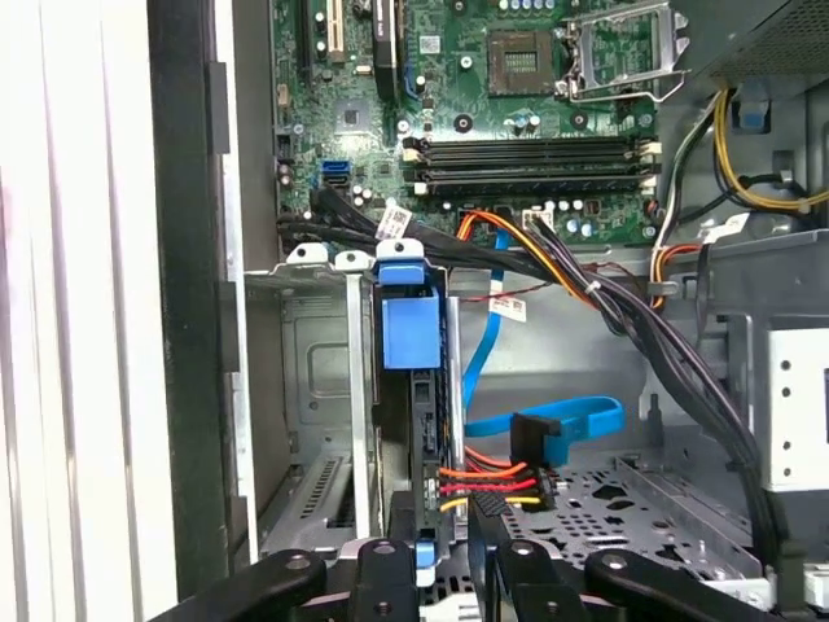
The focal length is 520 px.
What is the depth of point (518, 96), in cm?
33.0
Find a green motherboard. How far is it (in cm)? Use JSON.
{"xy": [482, 64], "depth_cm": 33.0}
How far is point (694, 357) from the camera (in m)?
0.252
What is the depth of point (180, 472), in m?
0.175
